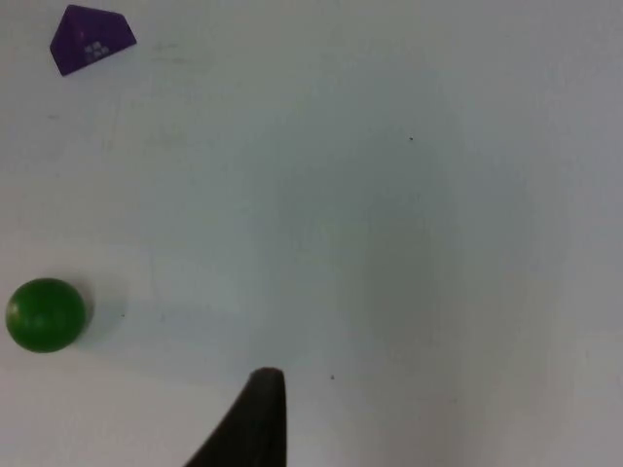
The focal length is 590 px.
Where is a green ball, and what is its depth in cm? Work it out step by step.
Location: (46, 310)
Endpoints: (46, 278), (46, 351)
Size in pixels = 351 - 278 = 73 px
Real size ~ 4.4 cm
Distance = focal length * real size / size in pixels = 590 * 4.4 / 73 = 35.6 cm
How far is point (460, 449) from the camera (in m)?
0.351
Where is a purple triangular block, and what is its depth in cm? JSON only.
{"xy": [90, 34], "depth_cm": 42.5}
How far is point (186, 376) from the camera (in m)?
0.370
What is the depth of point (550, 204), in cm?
39.6
